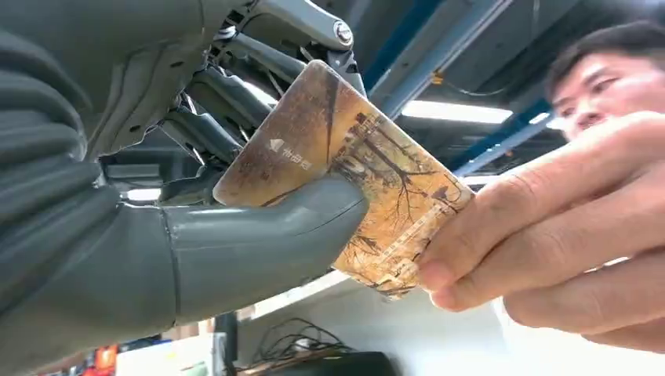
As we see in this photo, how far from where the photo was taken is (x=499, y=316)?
42.8cm

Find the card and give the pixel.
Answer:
(384,184)
